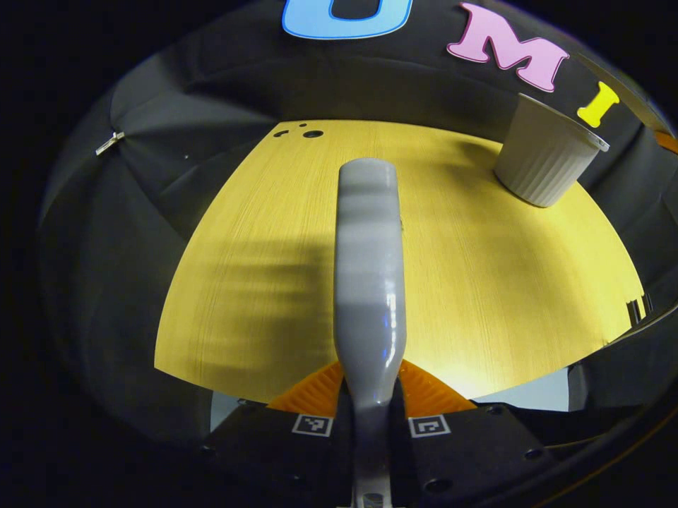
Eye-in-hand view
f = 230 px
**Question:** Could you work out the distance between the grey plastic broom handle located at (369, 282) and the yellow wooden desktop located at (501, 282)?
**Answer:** The real-world distance between the grey plastic broom handle located at (369, 282) and the yellow wooden desktop located at (501, 282) is approximately 26.2 centimeters.

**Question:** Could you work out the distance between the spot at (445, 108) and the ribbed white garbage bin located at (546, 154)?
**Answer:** The real-world distance between the spot at (445, 108) and the ribbed white garbage bin located at (546, 154) is approximately 35.4 centimeters.

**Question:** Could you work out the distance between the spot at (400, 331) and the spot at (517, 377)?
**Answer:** The real-world distance between the spot at (400, 331) and the spot at (517, 377) is approximately 24.3 centimeters.

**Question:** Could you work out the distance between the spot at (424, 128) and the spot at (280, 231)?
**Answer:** The real-world distance between the spot at (424, 128) and the spot at (280, 231) is approximately 57.5 centimeters.

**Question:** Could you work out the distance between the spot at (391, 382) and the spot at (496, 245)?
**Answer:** The real-world distance between the spot at (391, 382) and the spot at (496, 245) is approximately 31.7 centimeters.

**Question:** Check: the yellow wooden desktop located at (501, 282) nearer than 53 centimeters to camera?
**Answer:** yes

